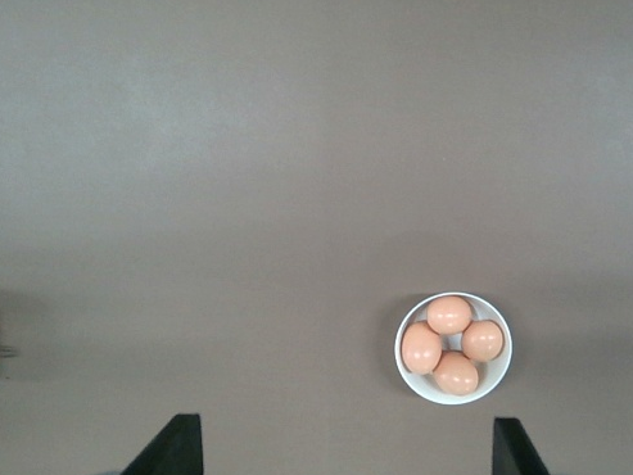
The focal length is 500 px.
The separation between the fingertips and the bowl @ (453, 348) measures 38.3cm.
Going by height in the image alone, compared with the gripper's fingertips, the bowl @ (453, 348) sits higher.
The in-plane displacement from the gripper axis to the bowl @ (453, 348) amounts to 8.9cm to the right and 9.1cm down.
